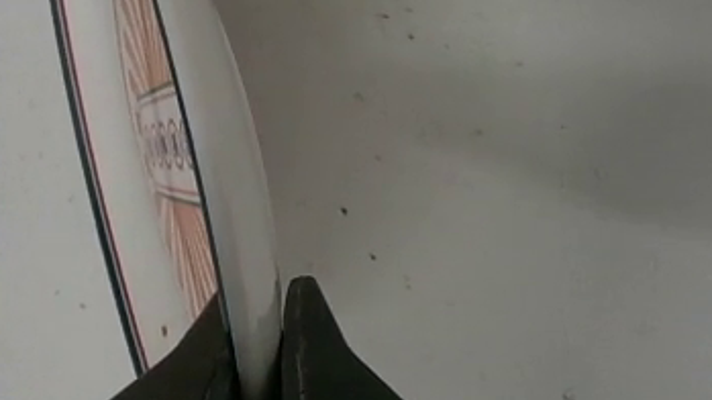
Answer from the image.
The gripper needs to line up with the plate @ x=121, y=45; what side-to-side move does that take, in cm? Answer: Roughly 3.9 centimetres left for the plate @ x=121, y=45.
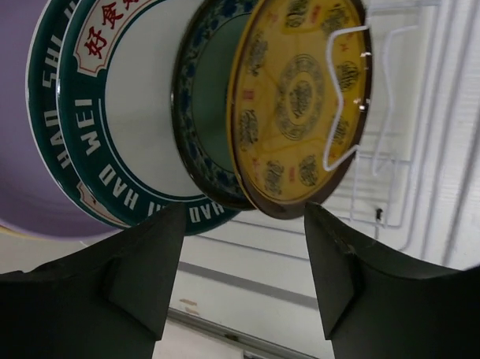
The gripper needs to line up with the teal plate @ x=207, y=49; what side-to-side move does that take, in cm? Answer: Roughly 2.0 centimetres left for the teal plate @ x=207, y=49.
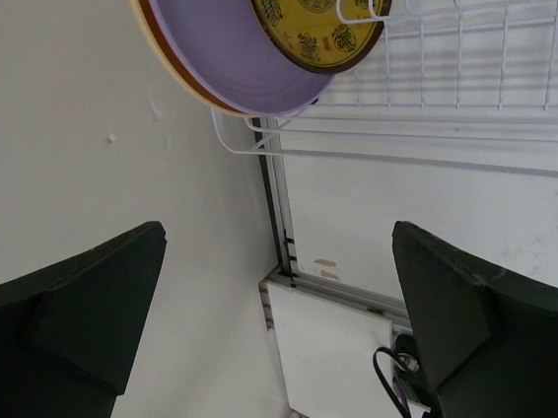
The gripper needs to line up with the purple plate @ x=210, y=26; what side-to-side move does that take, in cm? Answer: Roughly 4.8 centimetres left for the purple plate @ x=210, y=26.
